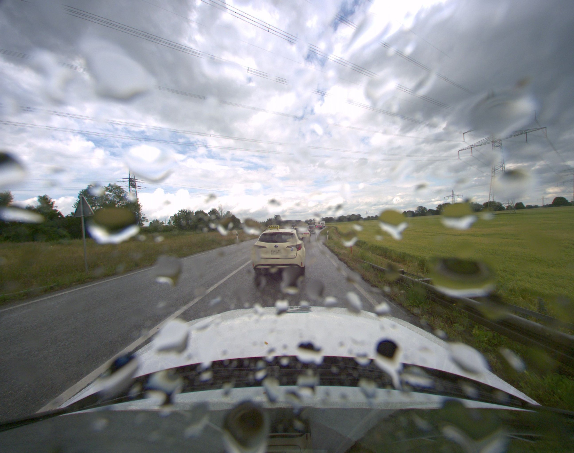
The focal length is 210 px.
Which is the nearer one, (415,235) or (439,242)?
(439,242)

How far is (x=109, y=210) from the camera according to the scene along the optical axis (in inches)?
1900

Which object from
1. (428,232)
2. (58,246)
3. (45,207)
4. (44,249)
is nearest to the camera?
(44,249)

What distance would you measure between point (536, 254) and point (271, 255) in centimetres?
1463

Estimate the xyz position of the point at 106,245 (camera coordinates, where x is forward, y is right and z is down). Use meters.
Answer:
(22.99, -19.76, 2.18)

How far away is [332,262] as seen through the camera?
28.8ft

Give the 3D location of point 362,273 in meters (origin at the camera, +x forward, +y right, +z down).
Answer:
(6.47, 2.17, 1.44)

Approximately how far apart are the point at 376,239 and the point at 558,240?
1308 centimetres

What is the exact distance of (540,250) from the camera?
1249 centimetres

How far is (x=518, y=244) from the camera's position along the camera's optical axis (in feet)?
49.6

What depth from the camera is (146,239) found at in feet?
114

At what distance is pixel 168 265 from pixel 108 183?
56.2 meters

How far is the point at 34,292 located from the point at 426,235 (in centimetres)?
3096

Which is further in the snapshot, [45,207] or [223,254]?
[45,207]

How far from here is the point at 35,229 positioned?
30288 millimetres

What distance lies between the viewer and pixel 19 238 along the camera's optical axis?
29.6 metres

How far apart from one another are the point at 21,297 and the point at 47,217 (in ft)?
155

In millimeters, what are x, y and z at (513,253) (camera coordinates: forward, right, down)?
(11759, 12202, 1544)

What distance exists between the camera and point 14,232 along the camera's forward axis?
112 ft

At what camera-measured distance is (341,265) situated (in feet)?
26.5

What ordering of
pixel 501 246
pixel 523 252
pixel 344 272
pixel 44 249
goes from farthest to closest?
pixel 44 249 > pixel 501 246 > pixel 523 252 > pixel 344 272

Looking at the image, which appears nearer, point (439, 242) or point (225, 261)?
point (225, 261)

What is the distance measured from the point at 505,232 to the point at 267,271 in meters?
30.9
